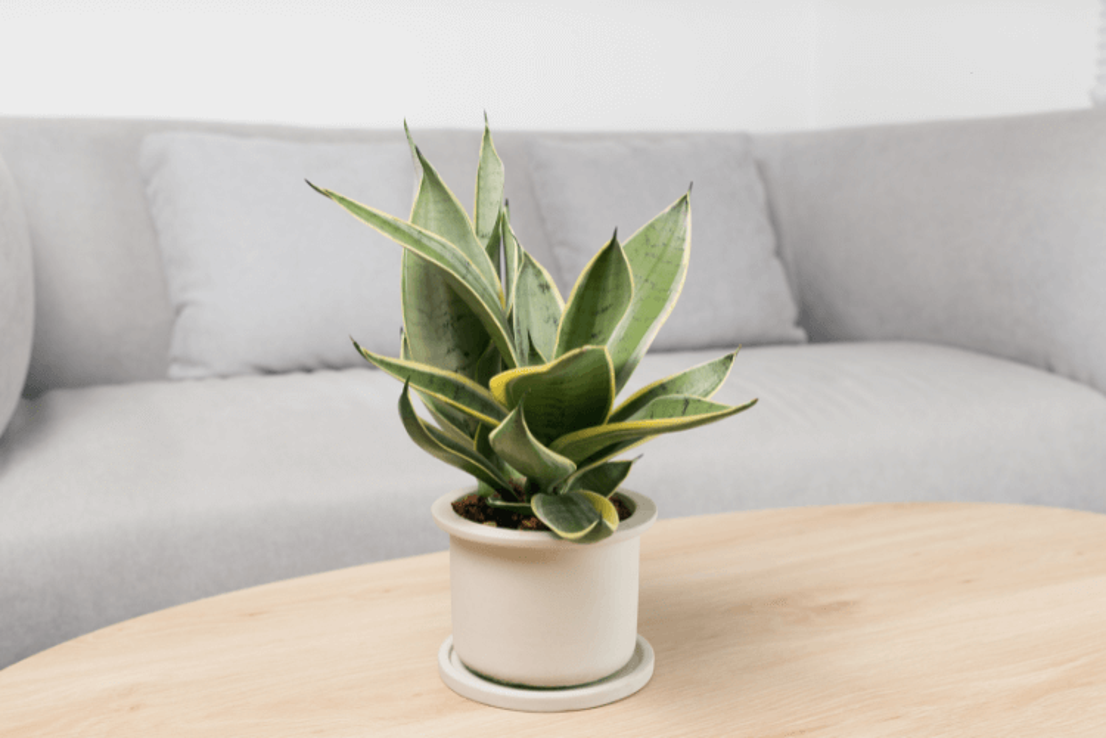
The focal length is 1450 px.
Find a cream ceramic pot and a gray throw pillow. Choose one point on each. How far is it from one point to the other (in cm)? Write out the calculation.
Cream ceramic pot: pixel (541, 599), depth ≈ 92.8 cm
Gray throw pillow: pixel (718, 226), depth ≈ 267.0 cm
Difference in the image plane ≈ 51.6 cm
Depth difference = 267.0 - 92.8 = 174.2 cm
Straight-line distance = √(difference in the image plane² + depth difference²) = √(51.6² + 174.2²) = 181.7 cm
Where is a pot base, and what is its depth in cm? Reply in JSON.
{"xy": [547, 695], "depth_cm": 94.6}
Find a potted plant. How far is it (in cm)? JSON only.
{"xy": [538, 422], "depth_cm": 90.5}
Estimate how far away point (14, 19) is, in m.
2.743
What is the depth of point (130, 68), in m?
2.879
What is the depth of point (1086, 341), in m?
2.239
